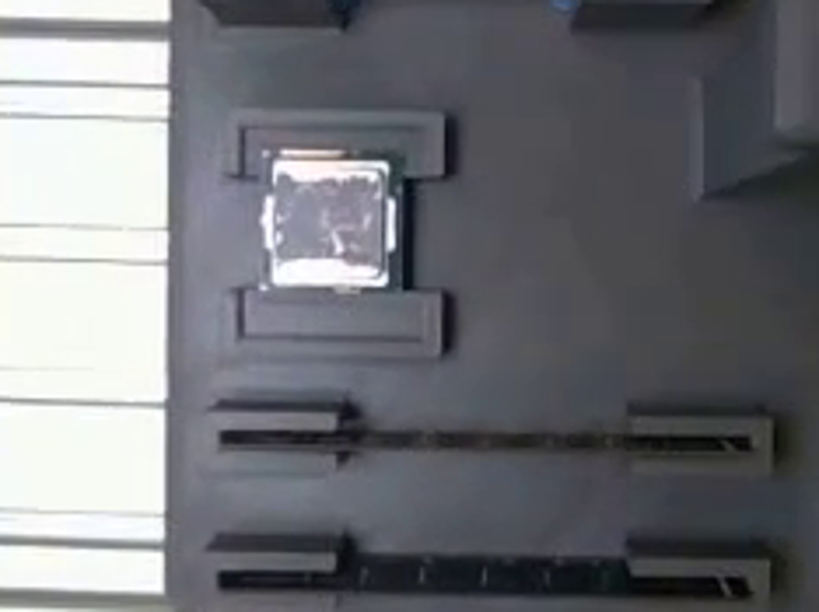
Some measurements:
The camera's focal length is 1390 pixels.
Which way does the small square chip at <323, 218> slide in the picture if it's pulled away from the ram, right or left?

Left

Printing this photo line by line beginning at the top, would the small square chip at <323, 218> start printing later than the ram?

No

Which direction, right or left in the image, do you nudge the small square chip at <323, 218> to move it nearer the ram?

Right

